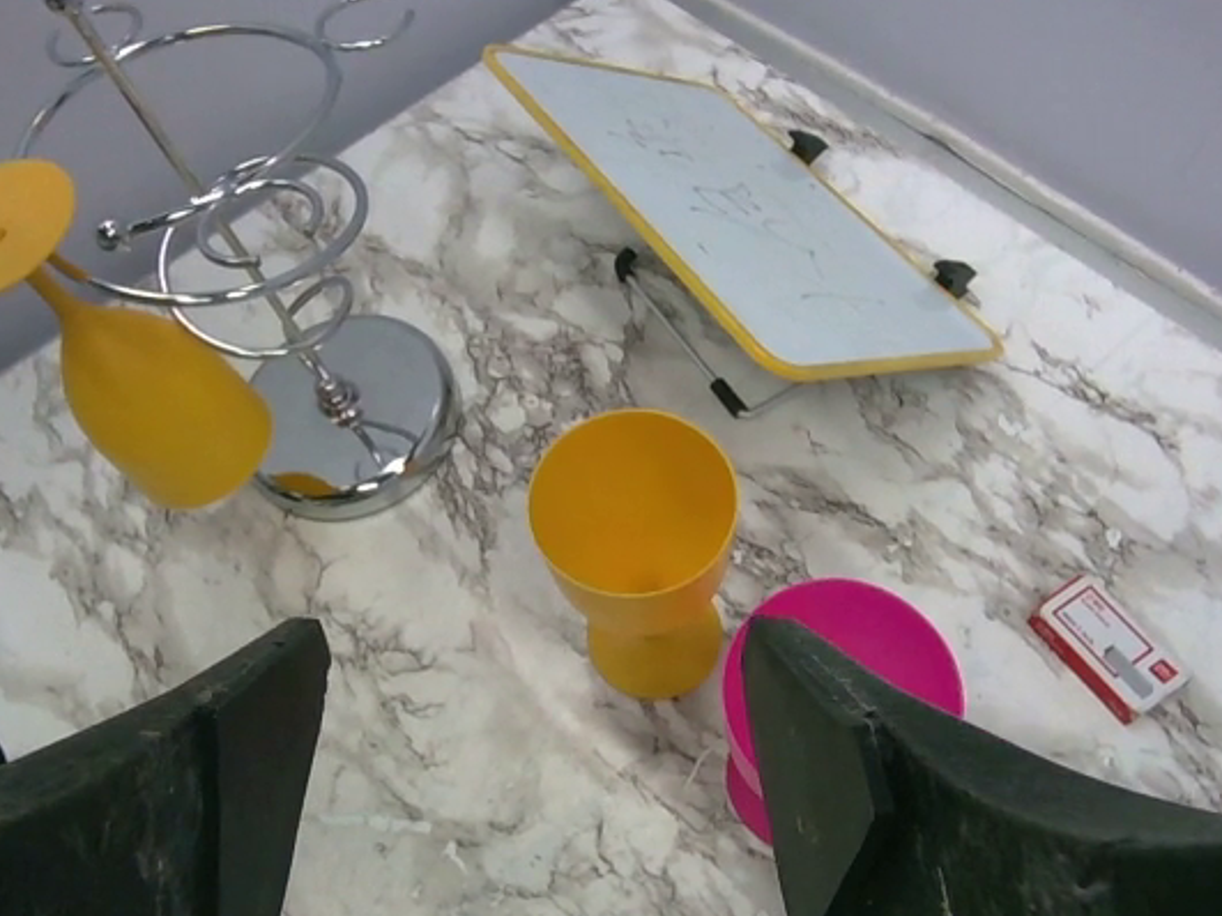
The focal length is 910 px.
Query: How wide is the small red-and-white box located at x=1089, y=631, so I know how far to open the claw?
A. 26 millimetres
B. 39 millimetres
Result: B
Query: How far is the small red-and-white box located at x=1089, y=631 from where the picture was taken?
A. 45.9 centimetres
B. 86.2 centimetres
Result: A
